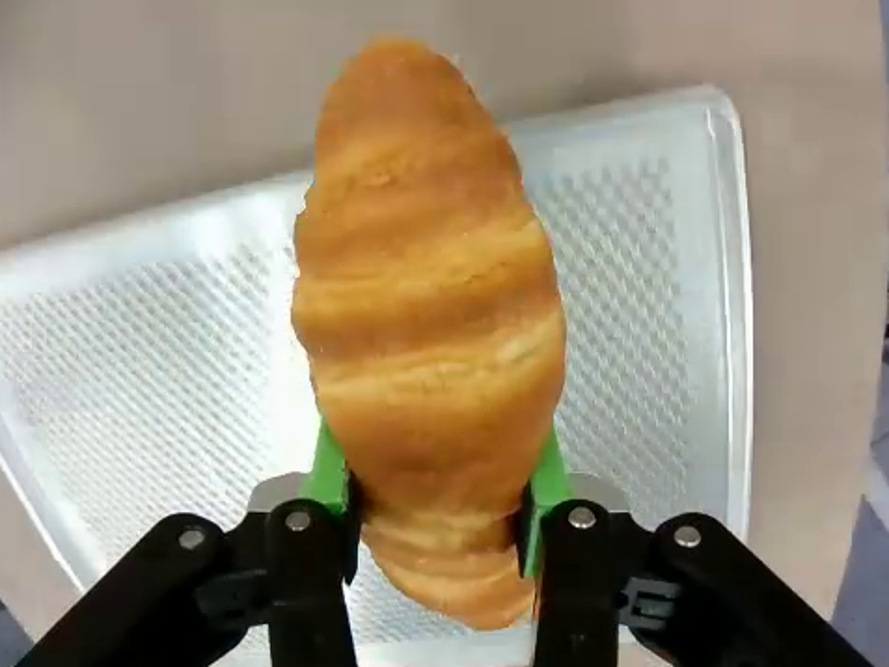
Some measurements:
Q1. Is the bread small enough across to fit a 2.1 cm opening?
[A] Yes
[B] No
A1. B

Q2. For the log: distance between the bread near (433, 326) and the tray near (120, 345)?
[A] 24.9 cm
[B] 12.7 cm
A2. A

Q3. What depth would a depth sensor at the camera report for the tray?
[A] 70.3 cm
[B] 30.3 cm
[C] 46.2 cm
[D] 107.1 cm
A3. B

